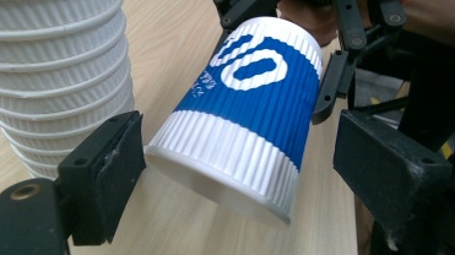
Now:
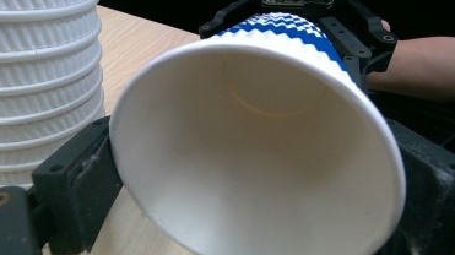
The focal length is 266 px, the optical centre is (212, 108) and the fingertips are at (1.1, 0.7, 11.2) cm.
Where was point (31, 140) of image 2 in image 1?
[68, 110]
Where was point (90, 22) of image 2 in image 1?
out of view
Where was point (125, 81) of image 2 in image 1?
[149, 46]
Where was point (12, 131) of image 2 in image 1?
[51, 103]
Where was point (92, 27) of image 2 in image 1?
out of view
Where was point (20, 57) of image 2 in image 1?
[50, 32]
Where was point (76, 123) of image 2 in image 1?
[106, 93]
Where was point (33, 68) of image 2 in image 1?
[63, 42]
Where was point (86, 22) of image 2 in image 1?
out of view
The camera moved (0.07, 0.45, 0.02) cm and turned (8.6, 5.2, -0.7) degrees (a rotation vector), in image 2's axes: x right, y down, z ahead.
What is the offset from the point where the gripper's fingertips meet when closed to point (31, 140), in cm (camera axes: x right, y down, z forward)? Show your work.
Same point in image 1: (68, 110)
Lens distortion: small, but there's too little parallax to triangulate reliably
Estimated depth ≈ 12.1 cm
Right of the camera = (x − centre x) × depth ÷ focal length = (31 − 212) × 12.1 ÷ 266 = -8.2 cm
Down from the camera = (y − centre y) × depth ÷ focal length = (140 − 108) × 12.1 ÷ 266 = 1.5 cm
Offset = (right, down, depth) − fingertips = (-8.2, 1.5, 12.1) − (1.1, 0.7, 11.2) = (-9.3, 0.8, 0.9) cm
Between the fingers? no
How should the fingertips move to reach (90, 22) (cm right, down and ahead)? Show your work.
Same point in image 1: out of view, so can't triangulate
Estimated depth ≈ 12.3 cm
Right of the camera = (x − centre x) × depth ÷ focal length = (90 − 212) × 12.3 ÷ 266 = -5.6 cm
Down from the camera = (y − centre y) × depth ÷ focal length = (22 − 108) × 12.3 ÷ 266 = -4.0 cm
Offset = (right, down, depth) − fingertips = (-5.6, -4.0, 12.3) − (1.1, 0.7, 11.2) = (-6.7, -4.7, 1.1) cm
Between the fingers? no
